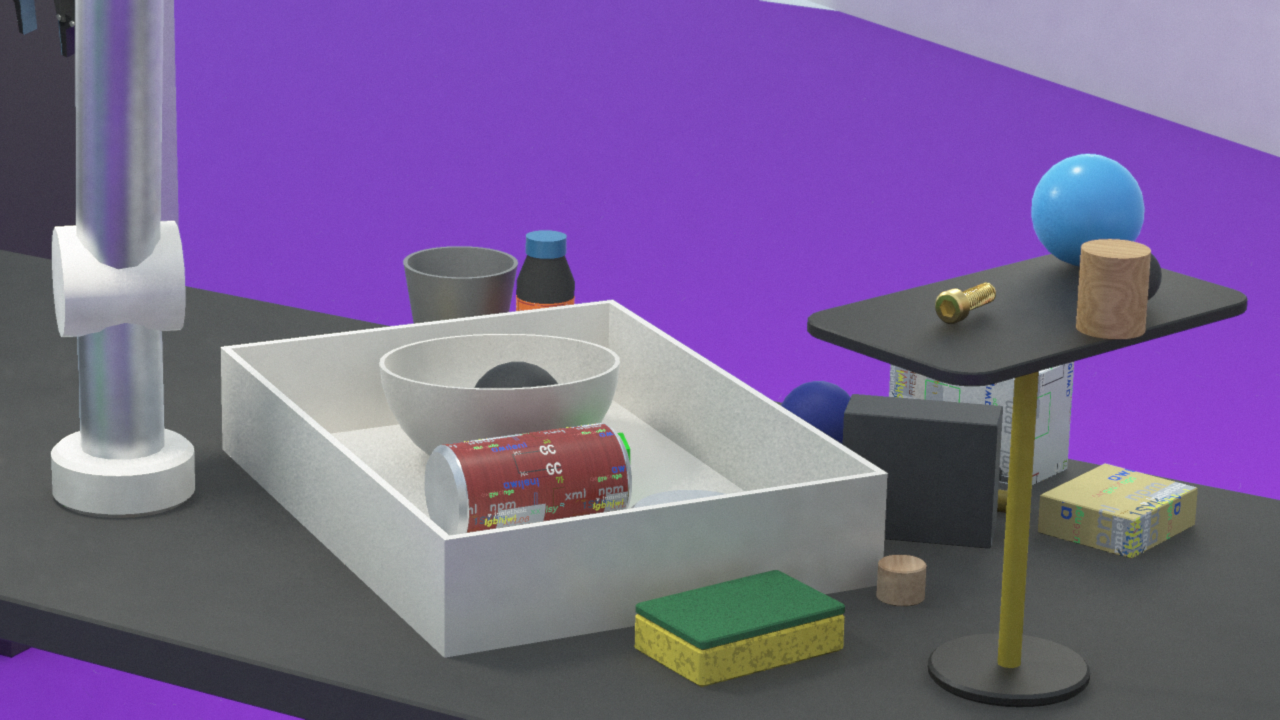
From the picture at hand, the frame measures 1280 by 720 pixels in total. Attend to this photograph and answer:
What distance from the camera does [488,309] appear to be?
2463 millimetres

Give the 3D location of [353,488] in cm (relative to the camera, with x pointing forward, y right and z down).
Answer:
(208.4, -18.0, 8.1)

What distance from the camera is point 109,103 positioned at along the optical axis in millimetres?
2083

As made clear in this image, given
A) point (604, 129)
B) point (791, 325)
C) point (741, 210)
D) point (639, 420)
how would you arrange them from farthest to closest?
point (604, 129) → point (741, 210) → point (791, 325) → point (639, 420)

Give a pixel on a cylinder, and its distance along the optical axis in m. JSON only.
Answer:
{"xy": [901, 580], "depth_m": 2.062}

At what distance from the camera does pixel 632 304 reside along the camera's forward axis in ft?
16.76

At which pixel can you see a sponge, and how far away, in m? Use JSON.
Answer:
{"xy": [739, 627], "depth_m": 1.953}

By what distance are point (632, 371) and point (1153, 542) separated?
42.0 cm

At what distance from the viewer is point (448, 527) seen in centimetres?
212.9

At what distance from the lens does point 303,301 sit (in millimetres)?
5086

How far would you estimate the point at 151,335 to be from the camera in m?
2.18

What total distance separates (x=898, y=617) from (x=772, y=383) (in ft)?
8.88

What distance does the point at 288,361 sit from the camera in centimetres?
231.4

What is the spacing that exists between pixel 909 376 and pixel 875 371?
8.274ft

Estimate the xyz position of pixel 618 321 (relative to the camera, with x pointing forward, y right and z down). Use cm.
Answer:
(240.3, -1.6, -2.8)

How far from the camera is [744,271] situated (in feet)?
17.37

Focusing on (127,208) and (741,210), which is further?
(741,210)

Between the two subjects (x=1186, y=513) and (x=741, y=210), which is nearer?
(x=1186, y=513)

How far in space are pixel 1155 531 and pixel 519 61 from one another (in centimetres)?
460.1
